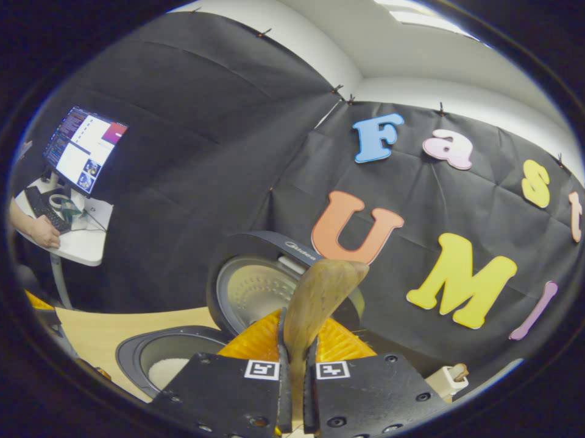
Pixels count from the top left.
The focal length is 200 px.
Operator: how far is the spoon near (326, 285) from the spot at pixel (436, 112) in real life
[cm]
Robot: 115.7 cm
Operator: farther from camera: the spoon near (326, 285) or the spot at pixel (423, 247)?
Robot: the spot at pixel (423, 247)
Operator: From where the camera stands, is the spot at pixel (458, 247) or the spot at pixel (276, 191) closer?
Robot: the spot at pixel (458, 247)
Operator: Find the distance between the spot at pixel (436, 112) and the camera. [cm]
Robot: 69.4 cm
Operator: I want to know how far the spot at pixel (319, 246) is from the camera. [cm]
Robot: 80.2 cm
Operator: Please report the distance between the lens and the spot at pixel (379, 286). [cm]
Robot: 61.7 cm
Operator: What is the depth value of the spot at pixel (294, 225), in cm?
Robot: 89.8 cm
